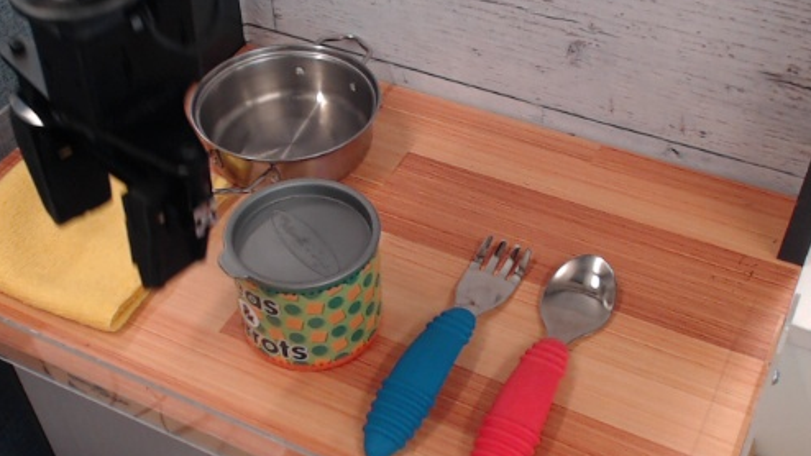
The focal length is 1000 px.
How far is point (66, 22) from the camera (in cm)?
30.4
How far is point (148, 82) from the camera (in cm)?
34.2
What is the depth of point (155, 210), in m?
0.334
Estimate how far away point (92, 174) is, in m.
0.398
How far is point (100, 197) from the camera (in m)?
0.407
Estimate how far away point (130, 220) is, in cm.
34.5
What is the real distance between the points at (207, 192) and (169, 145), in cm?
2.1
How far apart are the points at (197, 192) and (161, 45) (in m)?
0.052
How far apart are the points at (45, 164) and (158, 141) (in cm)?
7.3
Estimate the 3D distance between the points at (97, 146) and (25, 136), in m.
0.034
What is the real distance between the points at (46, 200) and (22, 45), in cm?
6.0
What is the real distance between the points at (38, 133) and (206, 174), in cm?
7.1
